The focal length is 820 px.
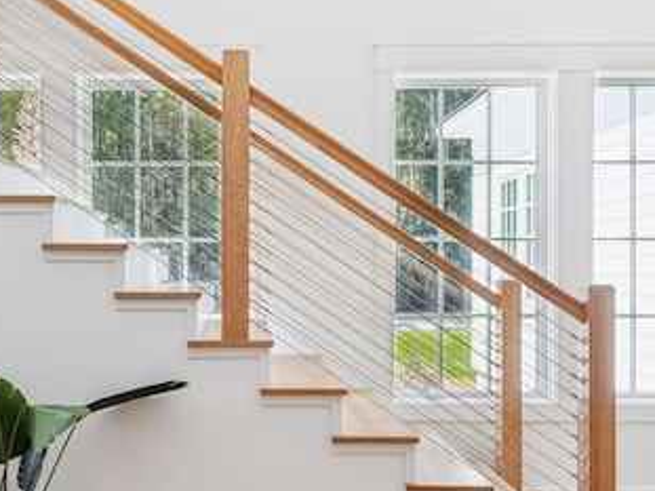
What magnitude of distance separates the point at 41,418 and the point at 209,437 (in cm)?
72

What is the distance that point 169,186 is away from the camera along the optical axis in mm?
4358

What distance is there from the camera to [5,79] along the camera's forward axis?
165 inches

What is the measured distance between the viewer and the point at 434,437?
14.4 ft

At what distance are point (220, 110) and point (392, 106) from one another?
151 centimetres

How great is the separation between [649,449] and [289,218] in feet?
7.52

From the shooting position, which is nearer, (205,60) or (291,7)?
(205,60)

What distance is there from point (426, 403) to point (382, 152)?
1.34 meters

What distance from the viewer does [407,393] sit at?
441 centimetres

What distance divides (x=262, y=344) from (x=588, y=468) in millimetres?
1289

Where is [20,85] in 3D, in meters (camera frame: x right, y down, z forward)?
(-1.62, -0.85, 4.24)

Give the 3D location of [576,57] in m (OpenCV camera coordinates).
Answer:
(1.29, -0.98, 4.56)

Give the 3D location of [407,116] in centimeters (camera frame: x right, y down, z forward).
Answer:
(42, -69, 455)

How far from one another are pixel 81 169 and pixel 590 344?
2608 mm

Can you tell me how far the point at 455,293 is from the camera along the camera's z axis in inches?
177

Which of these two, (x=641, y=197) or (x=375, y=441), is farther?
(x=641, y=197)

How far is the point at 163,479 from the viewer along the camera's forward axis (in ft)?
9.77

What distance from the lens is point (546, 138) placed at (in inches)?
182

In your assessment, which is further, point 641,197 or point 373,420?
point 641,197

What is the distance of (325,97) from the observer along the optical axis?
173 inches

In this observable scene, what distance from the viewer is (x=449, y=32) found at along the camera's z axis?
4475 millimetres
